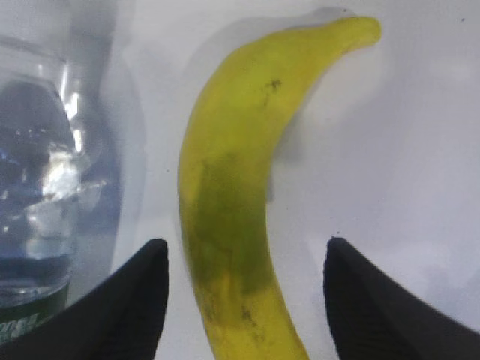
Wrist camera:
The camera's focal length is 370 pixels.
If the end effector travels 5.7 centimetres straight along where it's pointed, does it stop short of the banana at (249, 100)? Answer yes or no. No.
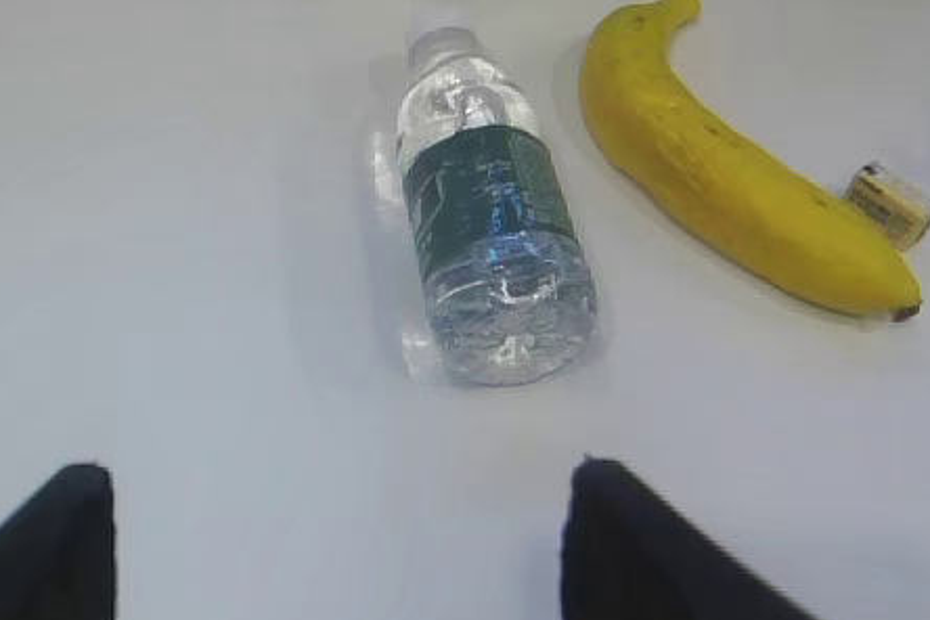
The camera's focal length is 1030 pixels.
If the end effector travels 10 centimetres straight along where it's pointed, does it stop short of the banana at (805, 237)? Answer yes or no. Yes.
